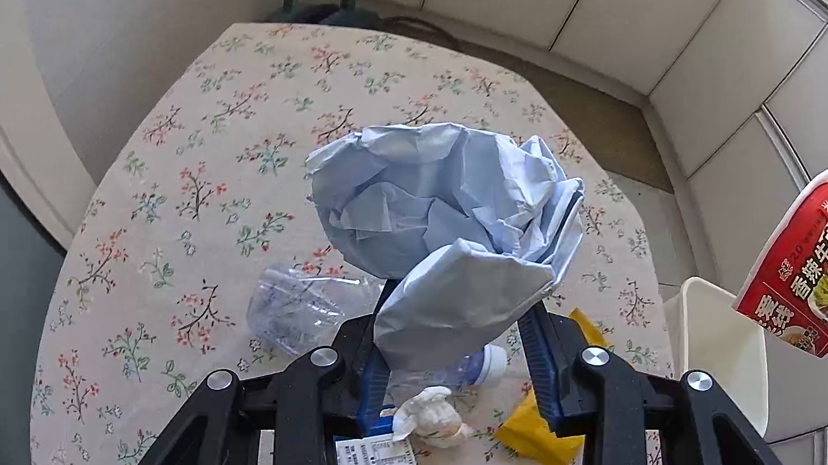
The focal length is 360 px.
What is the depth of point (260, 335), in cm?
21.7
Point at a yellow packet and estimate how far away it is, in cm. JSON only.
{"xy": [524, 431], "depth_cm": 21.9}
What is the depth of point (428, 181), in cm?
9.5
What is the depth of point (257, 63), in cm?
35.7
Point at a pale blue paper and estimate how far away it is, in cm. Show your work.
Location: (466, 214)
Edge pixels: (417, 127), (508, 326)
Size in pixels = sqrt((508 - 417)^2 + (326 - 127)^2) = 219 px
Real size: about 5.7 cm
Depth = focal length * real size / size in pixels = 360 * 5.7 / 219 = 9.4 cm
